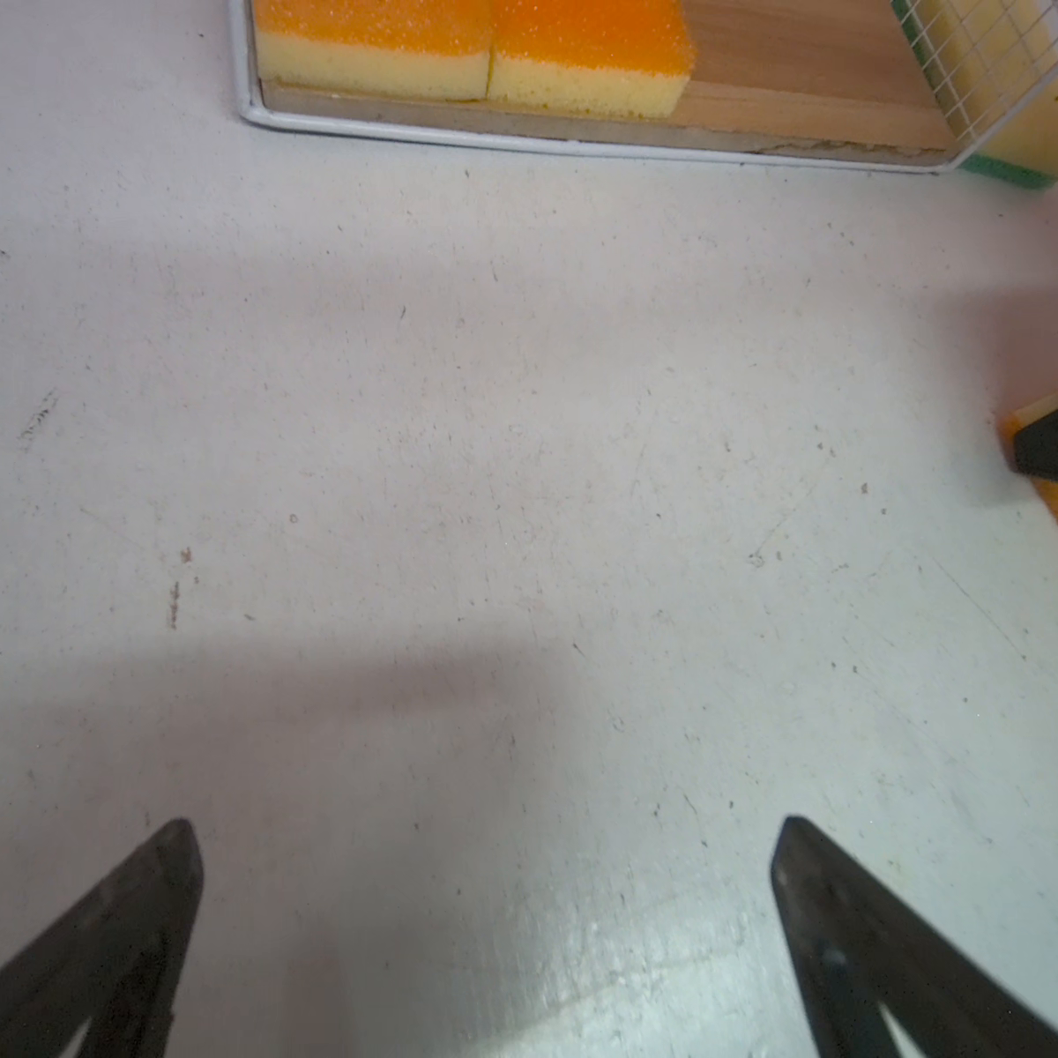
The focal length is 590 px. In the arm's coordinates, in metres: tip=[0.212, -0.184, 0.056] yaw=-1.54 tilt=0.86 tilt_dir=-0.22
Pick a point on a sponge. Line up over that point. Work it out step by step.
Sponge: at (412, 49)
Going straight down, the gripper lands at: (421, 829)
Offset right in the image ≈ -0.016 m
Offset up in the image ≈ 0.195 m
Image right, in the arm's axes = (cos(yaw), sin(yaw)) = (cos(-1.54), sin(-1.54)) = (0.031, -1.000)
Image up, in the arm's axes = (-sin(yaw), cos(yaw)) = (1.000, 0.031)
Move = offset right × image right + offset up × image up = -0.016 × (0.031, -1.000) + 0.195 × (1.000, 0.031) = (0.195, 0.022) m
New position = tip + move = (0.212, -0.184) + (0.195, 0.022) = (0.407, -0.162) m
Length of the move = √(0.195² + 0.022²) = 0.196 m
Lined up already (within 0.02 m)? 0.196 ≥ 0.02, so no
